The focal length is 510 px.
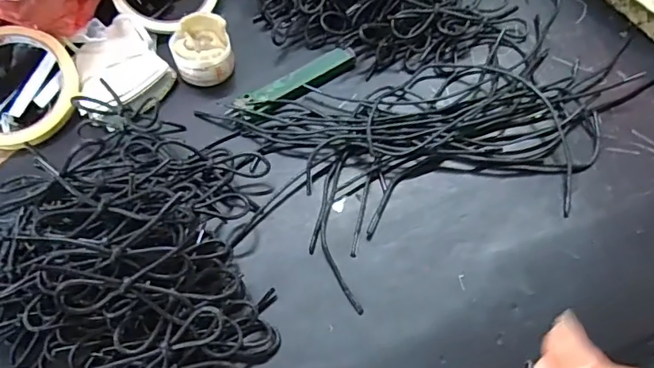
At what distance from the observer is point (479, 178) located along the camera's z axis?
13.84 inches

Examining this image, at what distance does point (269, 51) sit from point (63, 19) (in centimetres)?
16.0

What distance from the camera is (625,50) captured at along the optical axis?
1.337 feet

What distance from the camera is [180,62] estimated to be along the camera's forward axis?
386 millimetres

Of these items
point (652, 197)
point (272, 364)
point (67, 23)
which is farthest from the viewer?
point (67, 23)

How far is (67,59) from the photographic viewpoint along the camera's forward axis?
0.385 m

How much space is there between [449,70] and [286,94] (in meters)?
0.129

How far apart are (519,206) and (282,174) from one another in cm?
16.3

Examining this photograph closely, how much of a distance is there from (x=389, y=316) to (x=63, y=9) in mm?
325

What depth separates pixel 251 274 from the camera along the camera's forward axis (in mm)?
317

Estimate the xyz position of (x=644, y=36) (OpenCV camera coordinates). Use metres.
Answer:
(0.252, -0.116, 0.415)

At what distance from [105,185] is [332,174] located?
143 mm

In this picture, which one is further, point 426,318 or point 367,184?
point 367,184

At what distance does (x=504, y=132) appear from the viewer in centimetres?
38.0

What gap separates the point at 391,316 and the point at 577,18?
11.83 inches

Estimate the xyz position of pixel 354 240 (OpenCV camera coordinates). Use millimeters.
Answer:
(18, 36, 328)

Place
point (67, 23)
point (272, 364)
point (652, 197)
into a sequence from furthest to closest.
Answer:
point (67, 23)
point (652, 197)
point (272, 364)

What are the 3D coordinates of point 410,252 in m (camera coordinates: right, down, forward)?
(0.052, 0.043, 0.323)

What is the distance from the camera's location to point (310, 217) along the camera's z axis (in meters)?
0.336

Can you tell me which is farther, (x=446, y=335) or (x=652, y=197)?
(x=652, y=197)

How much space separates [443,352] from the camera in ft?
0.932

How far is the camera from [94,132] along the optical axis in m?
0.371

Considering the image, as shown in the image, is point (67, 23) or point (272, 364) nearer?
point (272, 364)
